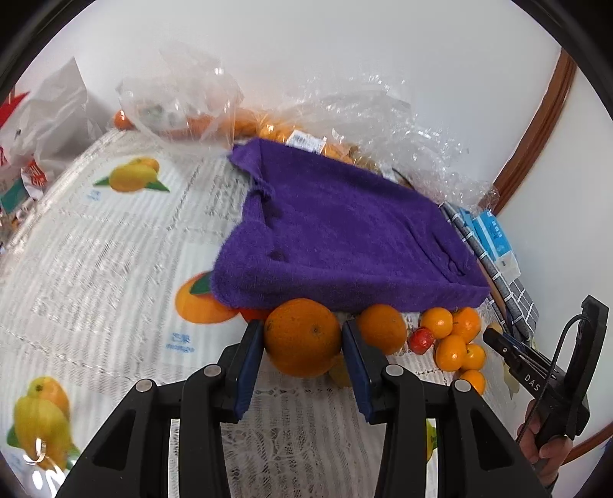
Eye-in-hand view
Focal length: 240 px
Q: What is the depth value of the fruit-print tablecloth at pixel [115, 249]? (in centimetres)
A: Roughly 13.6 centimetres.
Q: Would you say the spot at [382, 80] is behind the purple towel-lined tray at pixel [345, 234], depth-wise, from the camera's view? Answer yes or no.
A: Yes.
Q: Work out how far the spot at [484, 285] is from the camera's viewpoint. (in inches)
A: Roughly 10.6 inches.
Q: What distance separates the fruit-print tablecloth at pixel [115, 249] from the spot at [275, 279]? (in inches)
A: Roughly 5.0 inches.
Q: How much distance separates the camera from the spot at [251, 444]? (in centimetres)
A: Roughly 9.9 centimetres.
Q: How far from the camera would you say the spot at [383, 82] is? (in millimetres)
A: Roughly 343 millimetres.
